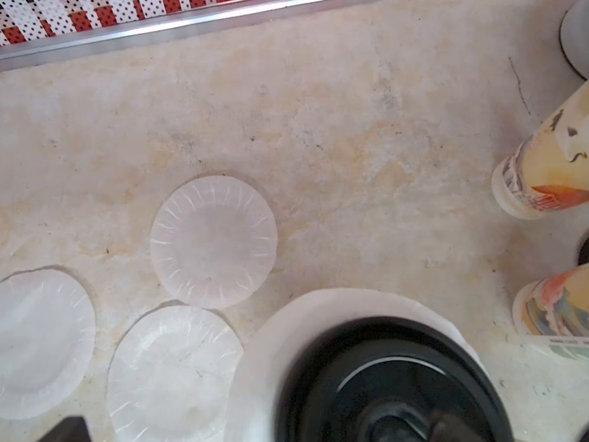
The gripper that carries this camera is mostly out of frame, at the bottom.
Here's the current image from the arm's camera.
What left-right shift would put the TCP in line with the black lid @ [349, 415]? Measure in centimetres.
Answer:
right: 3.4 centimetres
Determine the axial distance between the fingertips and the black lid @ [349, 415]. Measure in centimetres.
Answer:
approximately 2.7 centimetres
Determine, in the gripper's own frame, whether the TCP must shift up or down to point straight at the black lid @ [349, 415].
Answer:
down
